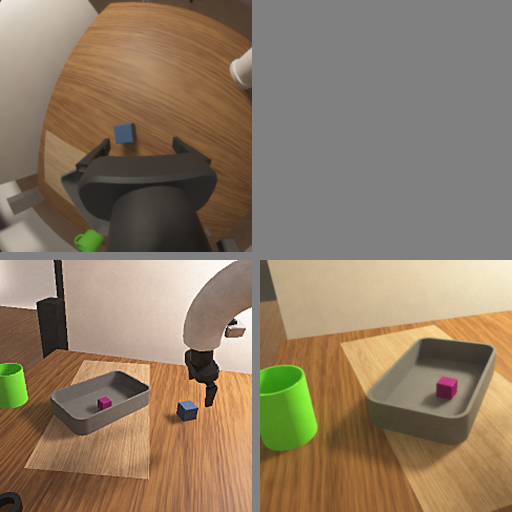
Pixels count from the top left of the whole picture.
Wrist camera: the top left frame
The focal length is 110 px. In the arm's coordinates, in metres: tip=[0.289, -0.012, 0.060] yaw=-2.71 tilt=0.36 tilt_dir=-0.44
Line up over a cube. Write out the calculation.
Cube: pixel (125, 133)
Spot straight below the gripper: (150, 135)
Offset right in the picture: about -0.049 m
Offset up in the picture: about 0.008 m
Picture right, in the arm's axes = (cos(yaw), sin(yaw)) = (cos(-2.71), sin(-2.71)) = (-0.908, -0.418)
Picture up, in the arm's axes = (-sin(yaw), cos(yaw)) = (0.418, -0.908)
Move = offset right * picture right + offset up * picture up = -0.049 * (-0.908, -0.418) + 0.008 * (0.418, -0.908) = (0.048, 0.013) m
New position = tip + move = (0.289, -0.012) + (0.048, 0.013) = (0.337, 0.001) m
Distance to move = sqrt(0.048^2 + 0.013^2) = 0.050 m
Lined up already (within 0.02 m)? 0.050 >= 0.02, so no
